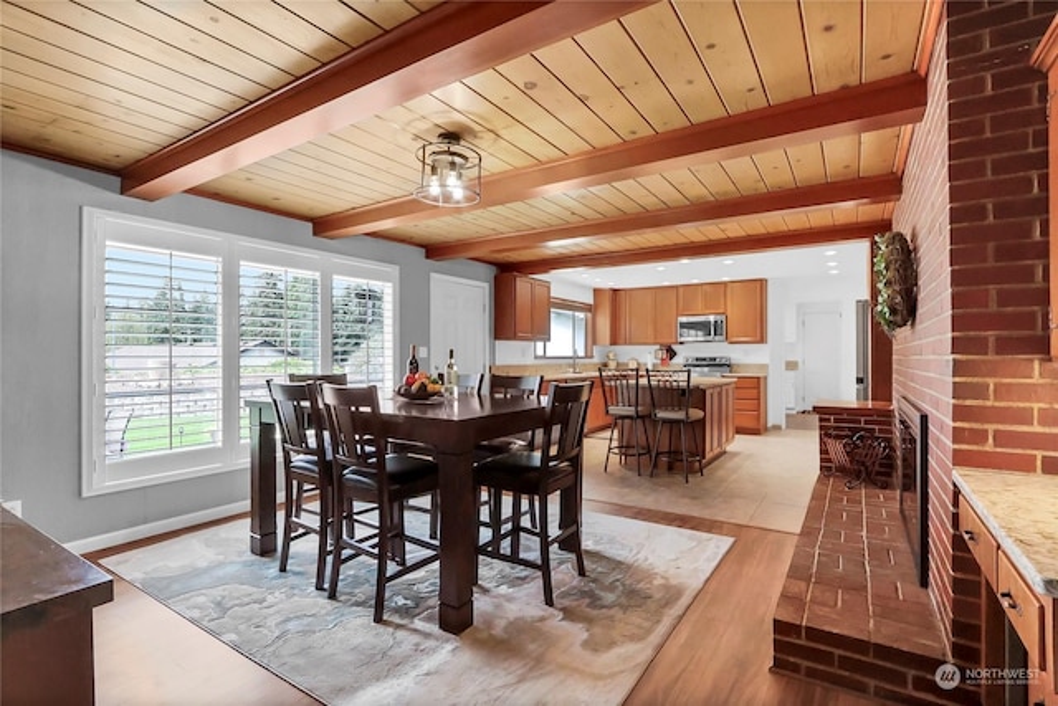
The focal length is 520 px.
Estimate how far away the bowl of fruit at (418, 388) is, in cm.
276.6
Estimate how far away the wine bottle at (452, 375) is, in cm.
328.3
